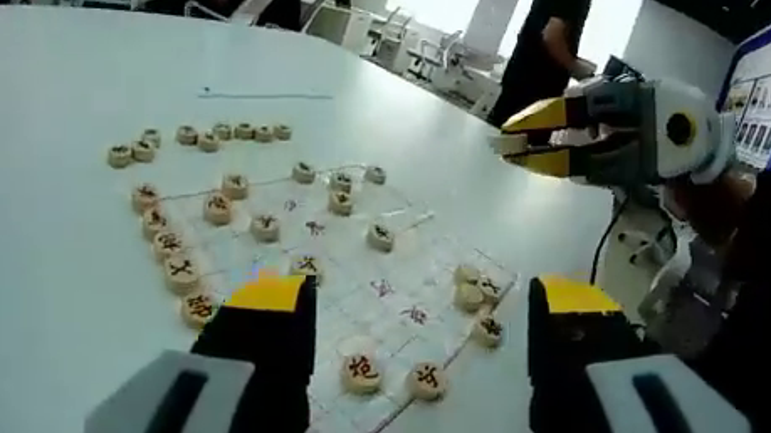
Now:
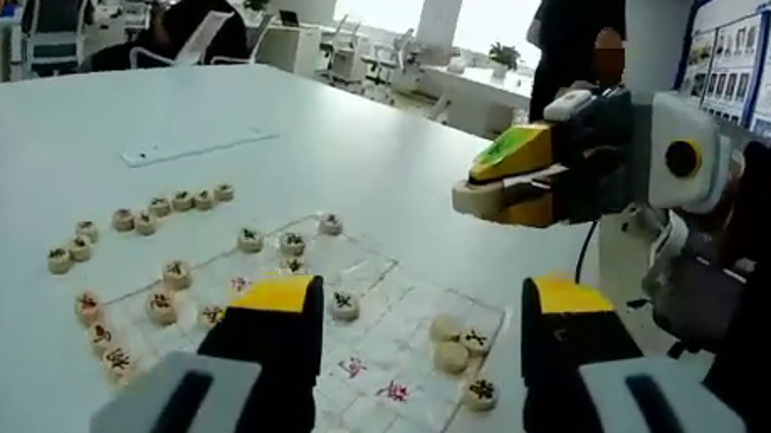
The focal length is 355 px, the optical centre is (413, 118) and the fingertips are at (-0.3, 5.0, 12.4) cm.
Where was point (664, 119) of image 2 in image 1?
[665, 98]
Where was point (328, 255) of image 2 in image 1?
[371, 198]
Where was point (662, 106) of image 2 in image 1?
[665, 88]
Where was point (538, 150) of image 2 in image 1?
[554, 114]
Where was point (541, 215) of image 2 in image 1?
[559, 165]
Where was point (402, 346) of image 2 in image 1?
[427, 281]
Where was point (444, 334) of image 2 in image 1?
[464, 278]
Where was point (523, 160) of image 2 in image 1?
[542, 120]
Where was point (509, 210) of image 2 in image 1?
[530, 157]
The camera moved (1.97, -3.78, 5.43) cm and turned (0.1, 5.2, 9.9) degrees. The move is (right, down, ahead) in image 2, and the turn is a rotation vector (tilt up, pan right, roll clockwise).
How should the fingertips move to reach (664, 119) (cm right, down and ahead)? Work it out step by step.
In image 1: (665, 98)
Lens distortion: too large to triangulate
Depth ≈ 16.5 cm
Right of the camera ≈ 14.2 cm
Down from the camera ≈ 0.1 cm
From the fingertips = (right, down, depth) − fingertips = (14.2, 0.1, 16.5) − (-0.3, 5.0, 12.4) = (14.5, -4.9, 4.1) cm
Would closing now pinch that exact spot? no
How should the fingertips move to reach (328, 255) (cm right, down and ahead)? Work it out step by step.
In image 1: (371, 198)
Lens distortion: too large to triangulate
Depth ≈ 33.4 cm
Right of the camera ≈ -8.7 cm
Down from the camera ≈ 14.0 cm
From the fingertips = (right, down, depth) − fingertips = (-8.7, 14.0, 33.4) − (-0.3, 5.0, 12.4) = (-8.4, 9.0, 21.0) cm
Would closing now pinch that exact spot? no
